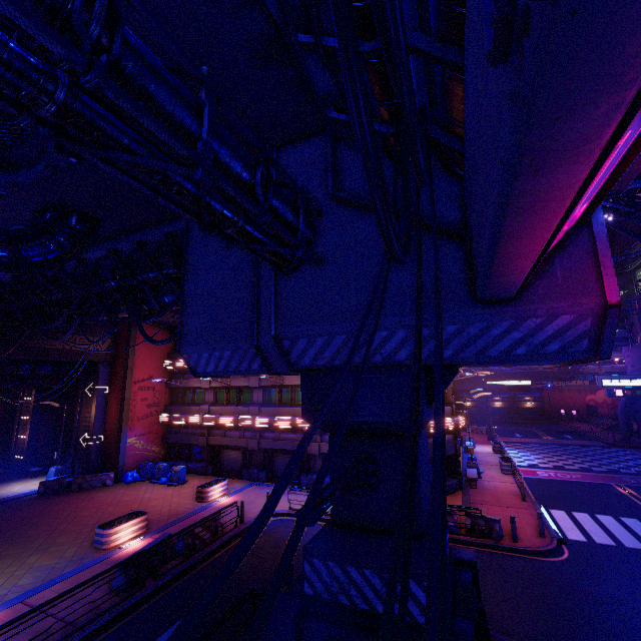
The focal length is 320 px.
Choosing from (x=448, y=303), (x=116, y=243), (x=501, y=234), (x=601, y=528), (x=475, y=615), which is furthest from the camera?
(x=601, y=528)

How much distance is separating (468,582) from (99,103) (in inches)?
430

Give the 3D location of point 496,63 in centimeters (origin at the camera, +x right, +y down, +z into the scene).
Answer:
(81, -118, 147)

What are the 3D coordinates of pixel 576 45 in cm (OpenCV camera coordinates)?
(100, -107, 125)

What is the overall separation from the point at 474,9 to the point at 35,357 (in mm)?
28875

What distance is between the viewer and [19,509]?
19.3 m

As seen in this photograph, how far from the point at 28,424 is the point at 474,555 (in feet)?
119

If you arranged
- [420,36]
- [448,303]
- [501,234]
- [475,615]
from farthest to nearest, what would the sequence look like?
[475,615] → [448,303] → [420,36] → [501,234]

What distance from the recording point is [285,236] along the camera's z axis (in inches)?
214

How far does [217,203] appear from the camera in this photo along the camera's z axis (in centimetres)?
459

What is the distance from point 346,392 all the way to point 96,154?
5.70 metres

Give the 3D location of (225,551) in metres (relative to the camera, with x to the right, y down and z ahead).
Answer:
(-4.23, 10.32, 14.33)

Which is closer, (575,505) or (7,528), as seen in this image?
(7,528)

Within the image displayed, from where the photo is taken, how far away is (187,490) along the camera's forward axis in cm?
2225

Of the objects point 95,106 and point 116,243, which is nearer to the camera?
point 95,106

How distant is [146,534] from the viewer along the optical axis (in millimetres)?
15664

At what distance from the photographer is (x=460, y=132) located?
4.89m

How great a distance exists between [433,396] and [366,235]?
12.1 feet

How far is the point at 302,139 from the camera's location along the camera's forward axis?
752cm

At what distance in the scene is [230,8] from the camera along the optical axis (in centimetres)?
488

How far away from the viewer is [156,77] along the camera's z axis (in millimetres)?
3326

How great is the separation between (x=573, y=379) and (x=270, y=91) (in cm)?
6820

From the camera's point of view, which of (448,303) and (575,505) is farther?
(575,505)
